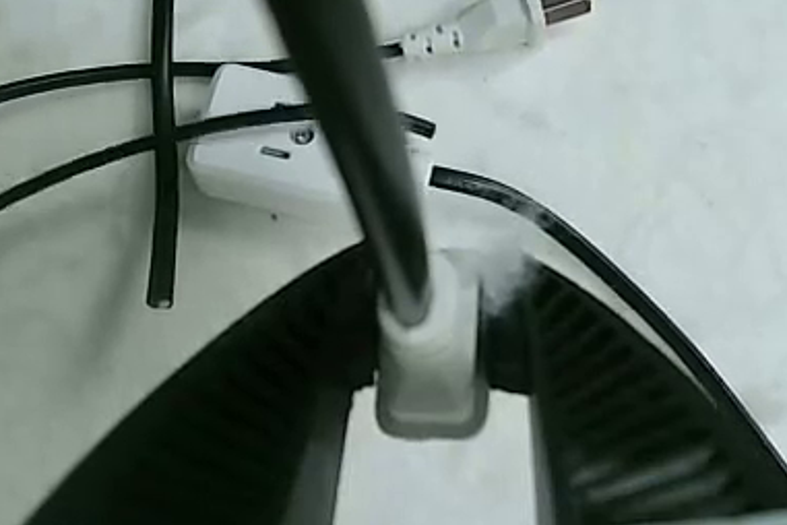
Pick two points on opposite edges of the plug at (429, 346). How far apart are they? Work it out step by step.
True span ≈ 1.2 cm
Edges: (379, 346), (478, 346)
Span in the image = 478 - 379 = 99 px
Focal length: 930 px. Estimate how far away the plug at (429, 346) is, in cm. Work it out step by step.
Distance = focal length × true span / span in the image = 930 × 1.2 / 99 = 11.3 cm
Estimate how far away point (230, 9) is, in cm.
24.8
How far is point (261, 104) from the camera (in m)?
0.218
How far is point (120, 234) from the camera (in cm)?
22.2
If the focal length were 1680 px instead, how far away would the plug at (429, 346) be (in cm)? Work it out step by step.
Distance = focal length × true span / span in the image = 1680 × 1.2 / 99 = 20.4 cm
